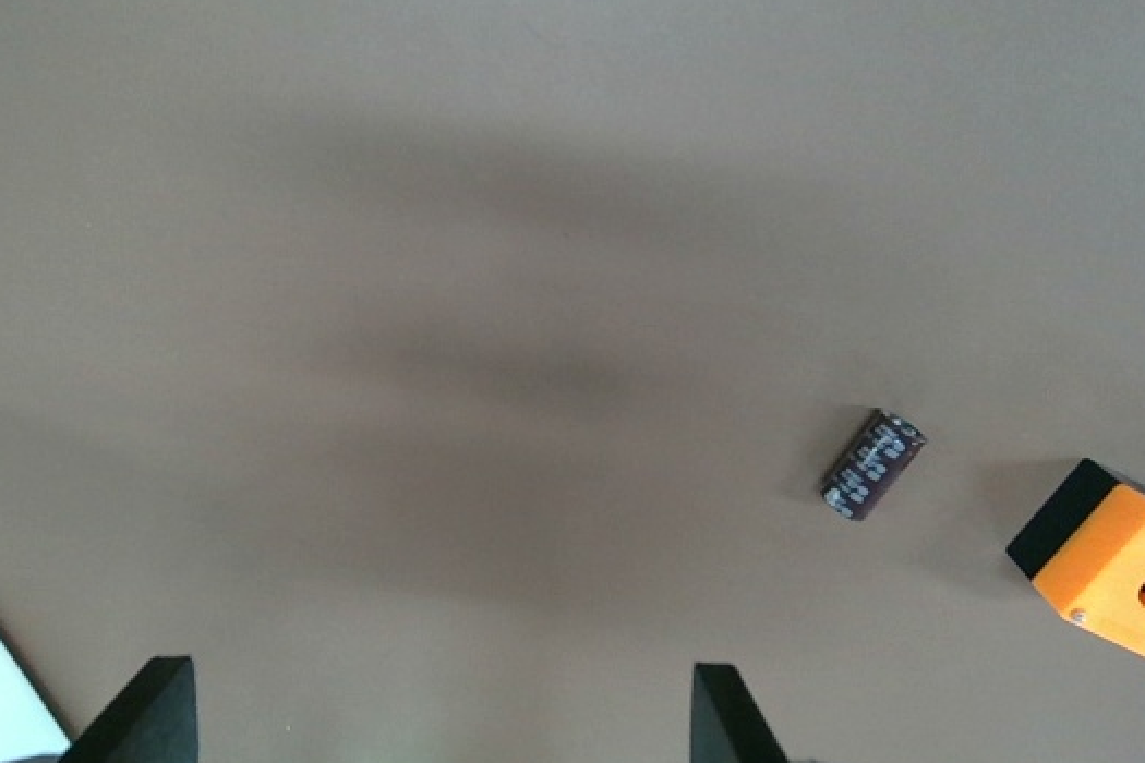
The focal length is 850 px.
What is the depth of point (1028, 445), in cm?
49.4
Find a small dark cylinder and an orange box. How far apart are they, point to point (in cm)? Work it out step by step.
Small dark cylinder: at (875, 461), depth: about 47.6 cm
Orange box: at (1113, 563), depth: about 45.2 cm
Difference across the image: about 13.1 cm
Depth difference = 47.6 - 45.2 = 2.4 cm
Total distance = sqrt(difference across the image^2 + depth difference^2) = sqrt(13.1^2 + 2.4^2) = 13.3 cm
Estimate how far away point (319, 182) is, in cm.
45.0
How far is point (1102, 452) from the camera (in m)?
0.49
